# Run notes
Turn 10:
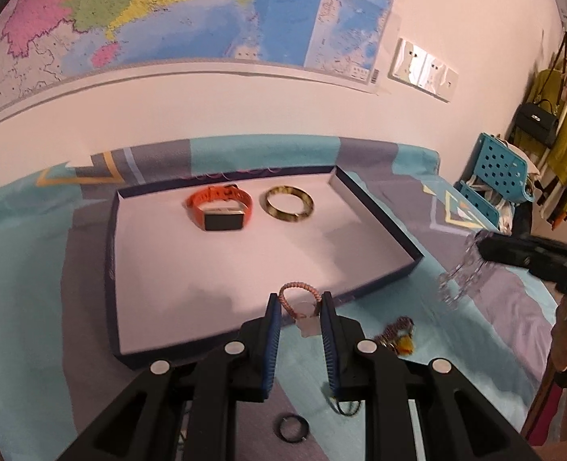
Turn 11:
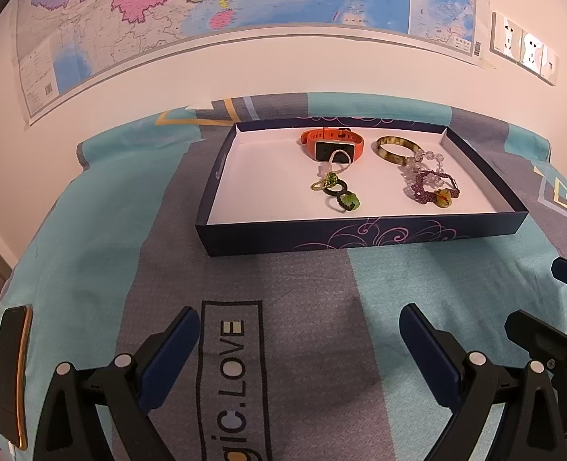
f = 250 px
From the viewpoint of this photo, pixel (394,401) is one hundred millimetres away.
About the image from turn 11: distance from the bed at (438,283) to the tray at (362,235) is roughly sixty-eight millimetres
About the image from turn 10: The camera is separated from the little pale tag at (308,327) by one hundred twenty-three millimetres.
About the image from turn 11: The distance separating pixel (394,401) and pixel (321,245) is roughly one hundred fourteen millimetres.
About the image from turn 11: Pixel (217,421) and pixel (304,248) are one hundred twenty-eight millimetres apart.
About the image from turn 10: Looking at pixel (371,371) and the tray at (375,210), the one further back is the tray at (375,210).
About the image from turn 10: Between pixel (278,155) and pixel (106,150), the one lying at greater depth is pixel (278,155).
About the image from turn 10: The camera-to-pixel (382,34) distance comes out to three hundred millimetres.
